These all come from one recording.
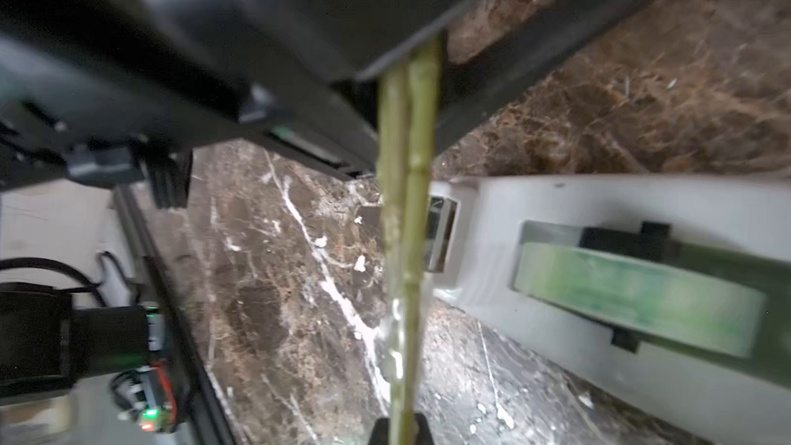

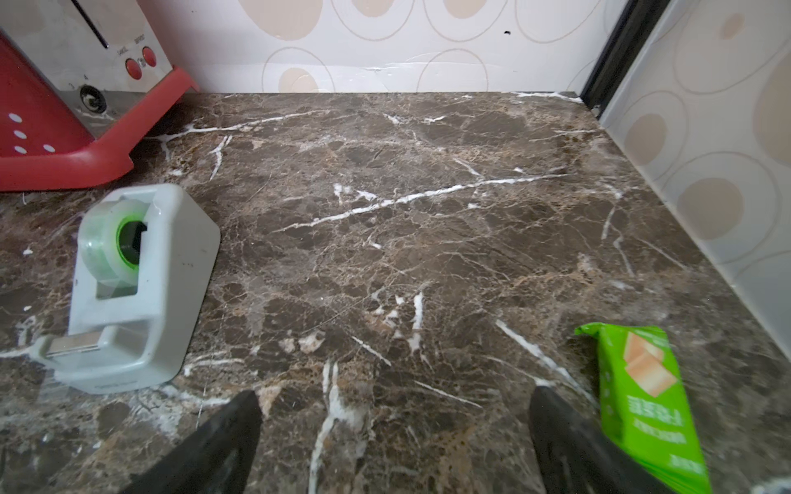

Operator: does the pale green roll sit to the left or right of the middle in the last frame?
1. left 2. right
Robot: 1
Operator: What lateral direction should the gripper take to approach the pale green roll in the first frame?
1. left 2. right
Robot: 2
